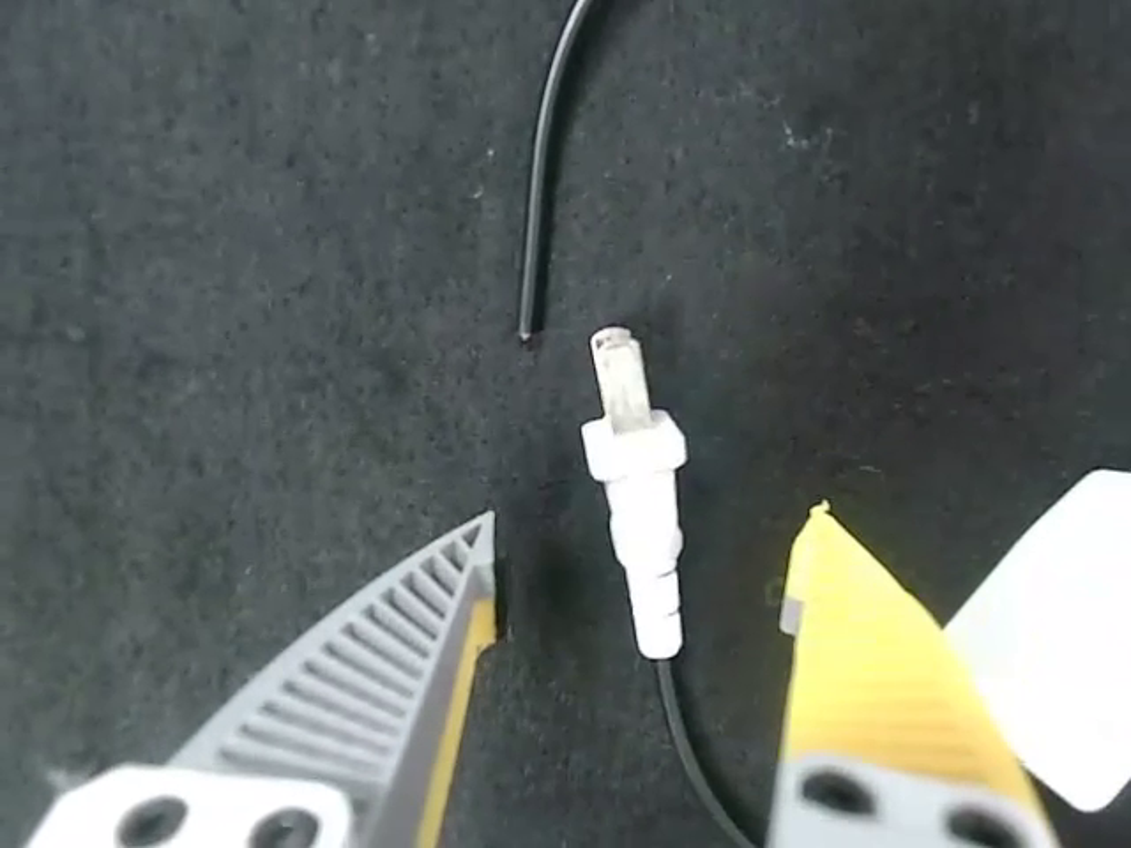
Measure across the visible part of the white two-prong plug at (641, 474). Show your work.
Actual span ≈ 5.5 cm
Edges: (605, 329), (682, 634)
Span in the image = sqrt((682 - 605)^2 + (634 - 329)^2) = 315 px
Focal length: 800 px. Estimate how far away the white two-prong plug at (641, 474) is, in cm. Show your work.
Distance = focal length * actual span / span in the image = 800 * 5.5 / 315 = 14.0 cm
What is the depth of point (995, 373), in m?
0.14
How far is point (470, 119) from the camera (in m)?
0.14
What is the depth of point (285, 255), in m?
0.14
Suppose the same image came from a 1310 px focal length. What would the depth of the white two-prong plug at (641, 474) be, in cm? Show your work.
Distance = focal length * actual span / span in the image = 1310 * 5.5 / 315 = 22.9 cm
